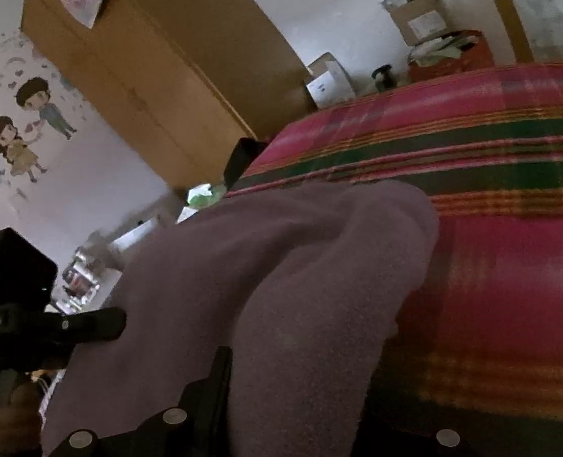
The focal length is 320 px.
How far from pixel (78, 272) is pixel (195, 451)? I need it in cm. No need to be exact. About 147cm apart.
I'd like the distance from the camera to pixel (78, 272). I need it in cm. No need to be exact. Approximately 122cm.
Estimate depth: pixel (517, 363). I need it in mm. The depth is 116mm.
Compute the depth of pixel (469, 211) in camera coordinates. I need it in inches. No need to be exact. Somewhere near 8in.
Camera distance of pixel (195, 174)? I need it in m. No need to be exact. Pixel (195, 174) sits about 1.53m away.
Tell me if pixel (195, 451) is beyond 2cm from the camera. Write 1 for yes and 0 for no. 1
